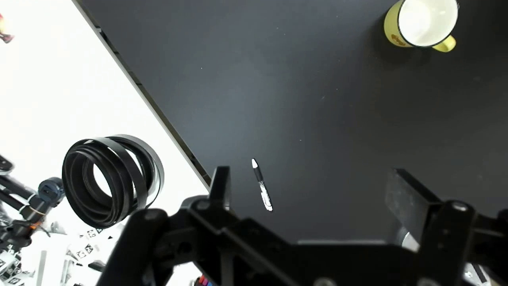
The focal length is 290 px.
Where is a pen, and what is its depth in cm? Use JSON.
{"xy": [265, 197], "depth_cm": 67.2}
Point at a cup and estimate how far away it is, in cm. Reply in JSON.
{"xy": [420, 20], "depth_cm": 47.3}
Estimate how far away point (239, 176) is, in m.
0.664
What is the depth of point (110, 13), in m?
0.592
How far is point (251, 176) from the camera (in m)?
0.662
